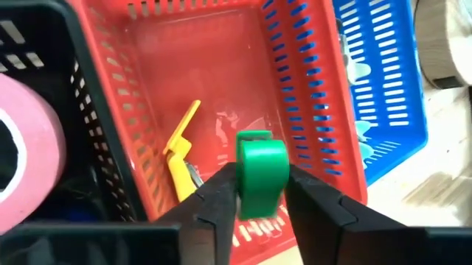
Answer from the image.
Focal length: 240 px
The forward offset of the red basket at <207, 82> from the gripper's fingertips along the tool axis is 2.5 in.
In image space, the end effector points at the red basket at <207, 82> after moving up.
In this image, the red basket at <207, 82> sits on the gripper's left.
